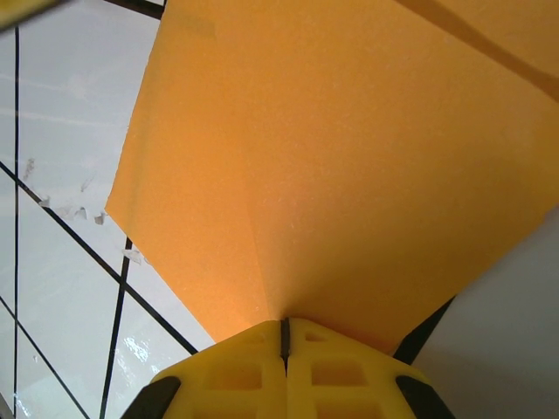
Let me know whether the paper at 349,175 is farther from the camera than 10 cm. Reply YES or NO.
NO.

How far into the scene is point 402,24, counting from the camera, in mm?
~65 mm.

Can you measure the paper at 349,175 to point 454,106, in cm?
~2.4 cm.

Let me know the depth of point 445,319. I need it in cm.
~7.1 cm.

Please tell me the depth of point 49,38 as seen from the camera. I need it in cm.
~14.0 cm.

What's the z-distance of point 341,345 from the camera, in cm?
~7.5 cm.

